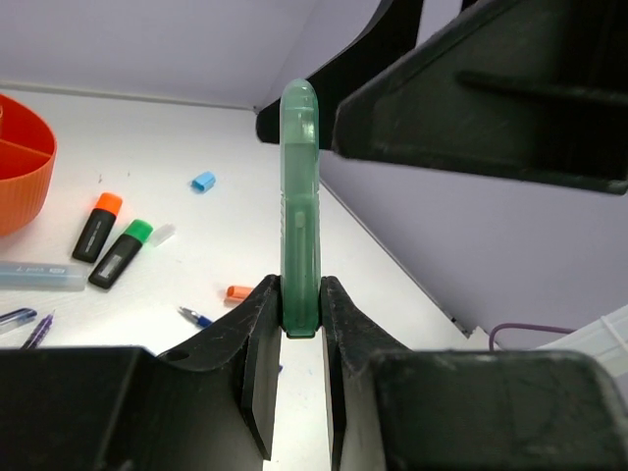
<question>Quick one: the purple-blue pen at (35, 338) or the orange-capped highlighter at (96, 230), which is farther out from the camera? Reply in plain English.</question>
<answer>Of the orange-capped highlighter at (96, 230) and the purple-blue pen at (35, 338), the one with the larger depth is the orange-capped highlighter.</answer>
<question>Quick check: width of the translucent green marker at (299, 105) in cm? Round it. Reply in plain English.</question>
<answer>A gripper closing on the translucent green marker at (299, 105) needs an opening of about 1 cm.</answer>
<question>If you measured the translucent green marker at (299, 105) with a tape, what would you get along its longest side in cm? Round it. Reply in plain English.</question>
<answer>Judging from the image, the translucent green marker at (299, 105) is about 8 cm long.</answer>
